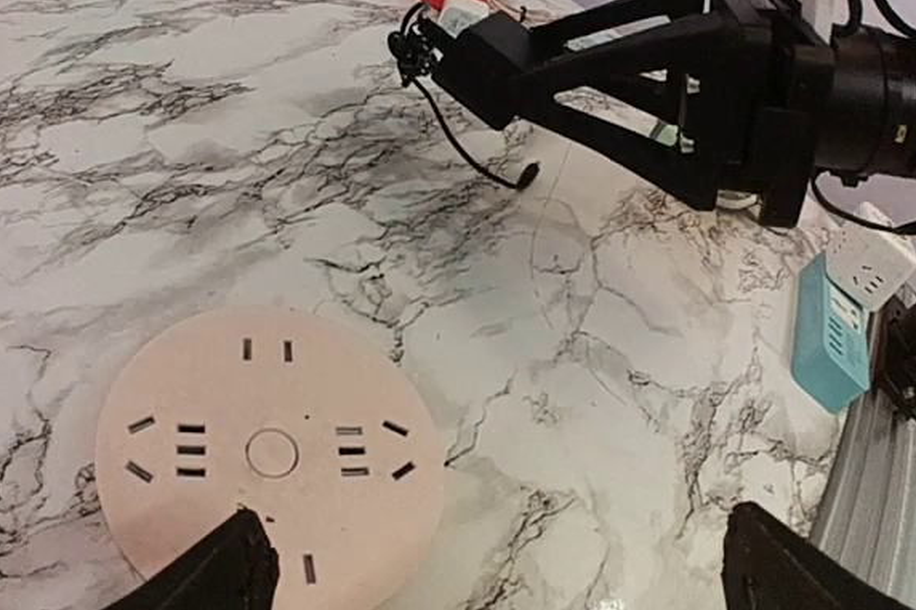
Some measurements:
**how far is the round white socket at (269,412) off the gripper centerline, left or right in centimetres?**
Left by 6.4 cm

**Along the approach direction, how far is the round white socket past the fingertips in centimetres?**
4.8 cm

